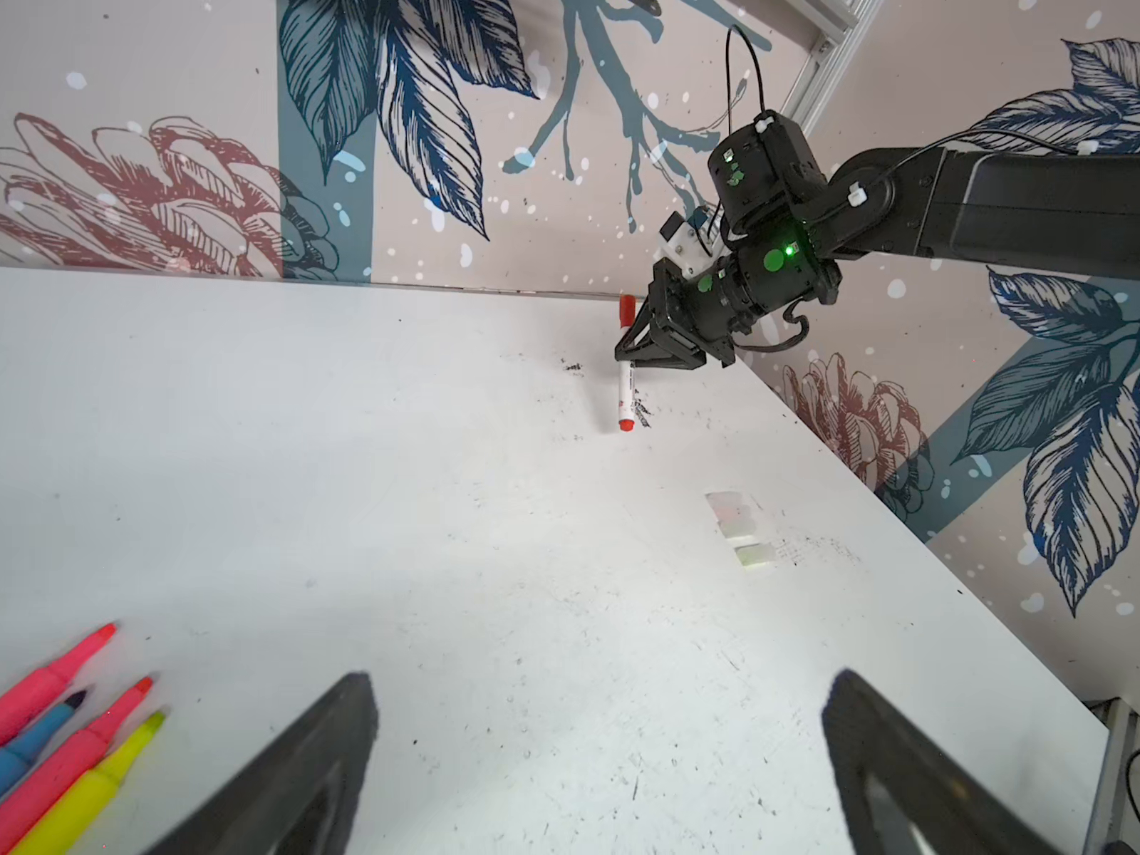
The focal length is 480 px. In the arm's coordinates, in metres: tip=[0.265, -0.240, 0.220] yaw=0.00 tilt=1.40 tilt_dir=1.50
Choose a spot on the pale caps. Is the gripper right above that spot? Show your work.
Pale caps: pixel (737, 521)
Where the gripper would land: below the picture
Gap right in the picture ≈ 0.240 m
Gap up in the picture ≈ 0.282 m
Picture right, in the arm's axes = (cos(yaw), sin(yaw)) = (cos(0.00), sin(0.00)) = (1.000, 0.000)
Picture up, in the arm's axes = (-sin(yaw), cos(yaw)) = (0.000, 1.000)
Move = gap right * picture right + gap up * picture up = 0.240 * (1.000, 0.000) + 0.282 * (0.000, 1.000) = (0.240, 0.282) m
New position = tip + move = (0.265, -0.240) + (0.240, 0.282) = (0.505, 0.042) m
Distance to move = sqrt(0.240^2 + 0.282^2) = 0.370 m
Lined up (within 0.02 m)? 0.370 >= 0.02, so no
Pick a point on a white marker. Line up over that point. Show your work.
White marker: pixel (625, 388)
Where the gripper would land: below the picture
Gap right in the picture ≈ 0.108 m
Gap up in the picture ≈ 0.387 m
Picture right, in the arm's axes = (cos(yaw), sin(yaw)) = (cos(0.00), sin(0.00)) = (1.000, 0.000)
Picture up, in the arm's axes = (-sin(yaw), cos(yaw)) = (0.000, 1.000)
Move = gap right * picture right + gap up * picture up = 0.108 * (1.000, 0.000) + 0.387 * (0.000, 1.000) = (0.108, 0.387) m
New position = tip + move = (0.265, -0.240) + (0.108, 0.387) = (0.373, 0.147) m
Distance to move = sqrt(0.108^2 + 0.387^2) = 0.402 m
Lined up to begin with (within 0.02 m)? 0.402 >= 0.02, so no
